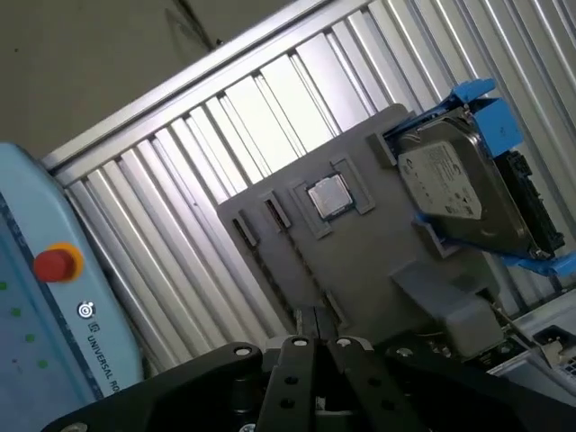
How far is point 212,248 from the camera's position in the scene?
0.358 m

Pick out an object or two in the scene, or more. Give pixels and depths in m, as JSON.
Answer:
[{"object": "ribbed metal table", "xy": [226, 118], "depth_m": 0.345}, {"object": "grey plastic parts tray", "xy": [378, 261], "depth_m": 0.348}, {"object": "white-labelled silver hard drive", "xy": [454, 184], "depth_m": 0.241}]

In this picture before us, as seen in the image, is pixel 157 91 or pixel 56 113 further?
pixel 56 113

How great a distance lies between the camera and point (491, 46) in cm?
33.4

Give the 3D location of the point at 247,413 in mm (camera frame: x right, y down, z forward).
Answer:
(-13, 58, 106)

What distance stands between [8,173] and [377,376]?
36.7 centimetres

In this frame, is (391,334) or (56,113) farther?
(56,113)

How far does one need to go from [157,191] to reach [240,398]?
0.285 metres

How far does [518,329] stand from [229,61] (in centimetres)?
33.5

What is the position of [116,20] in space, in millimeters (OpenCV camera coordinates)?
(-552, -642, 1128)

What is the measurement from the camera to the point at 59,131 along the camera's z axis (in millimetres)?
1167

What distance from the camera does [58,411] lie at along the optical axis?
0.346 meters

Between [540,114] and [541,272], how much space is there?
0.703 feet

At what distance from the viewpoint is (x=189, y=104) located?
34.2 cm

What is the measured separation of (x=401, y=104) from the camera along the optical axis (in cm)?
33.6

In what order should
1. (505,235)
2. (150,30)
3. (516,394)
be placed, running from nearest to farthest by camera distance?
(516,394) → (505,235) → (150,30)

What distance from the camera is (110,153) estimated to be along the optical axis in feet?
1.139

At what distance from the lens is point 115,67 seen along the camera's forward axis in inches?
44.88
